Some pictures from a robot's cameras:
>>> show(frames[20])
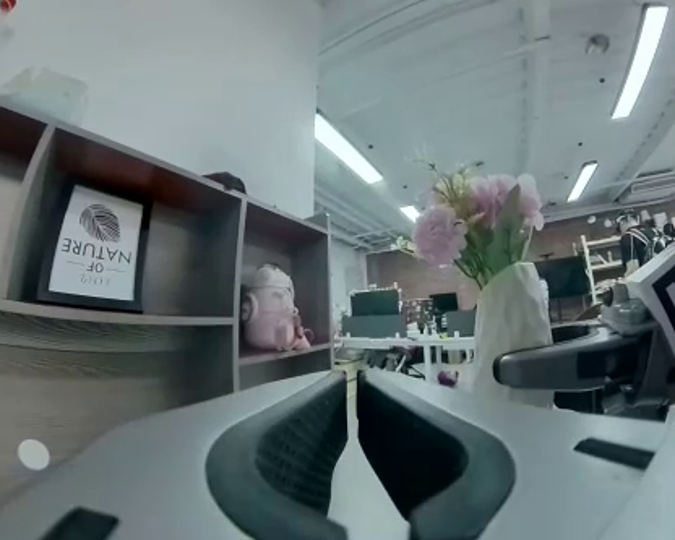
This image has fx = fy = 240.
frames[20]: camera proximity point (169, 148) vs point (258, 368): point (169, 148)
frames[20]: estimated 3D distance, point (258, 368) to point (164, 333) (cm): 24.0
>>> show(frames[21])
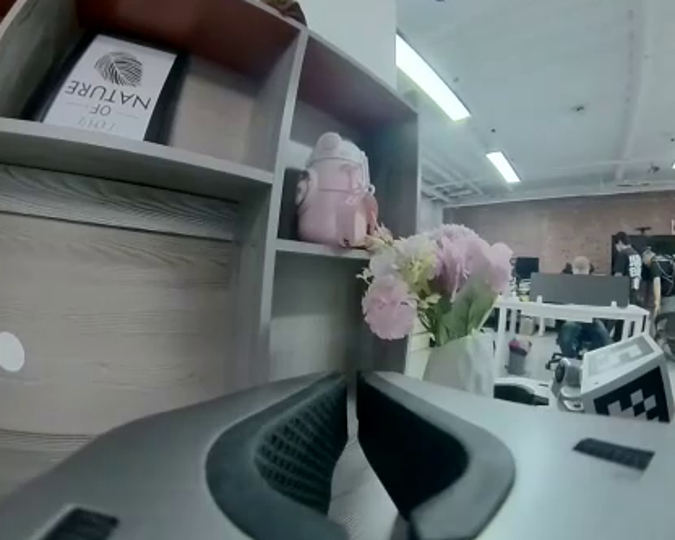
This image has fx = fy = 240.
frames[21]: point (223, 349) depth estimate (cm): 35.7
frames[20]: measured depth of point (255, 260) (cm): 59.2
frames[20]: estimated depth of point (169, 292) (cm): 41.0
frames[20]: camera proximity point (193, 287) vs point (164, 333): point (164, 333)
